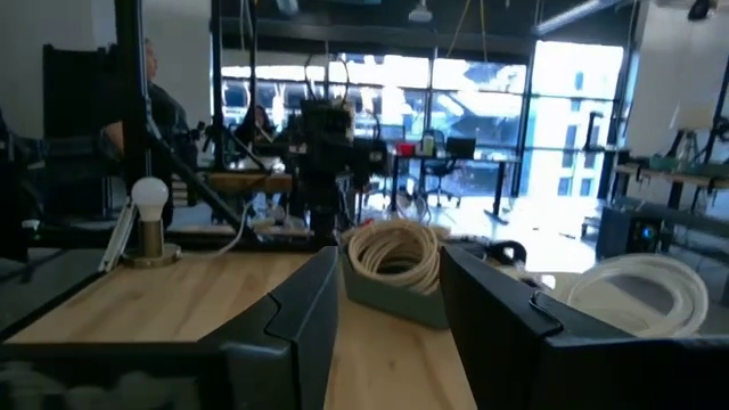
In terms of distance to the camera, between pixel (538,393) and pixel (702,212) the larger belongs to pixel (702,212).
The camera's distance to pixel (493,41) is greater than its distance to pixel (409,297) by 375 cm.
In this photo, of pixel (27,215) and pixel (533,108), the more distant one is pixel (533,108).
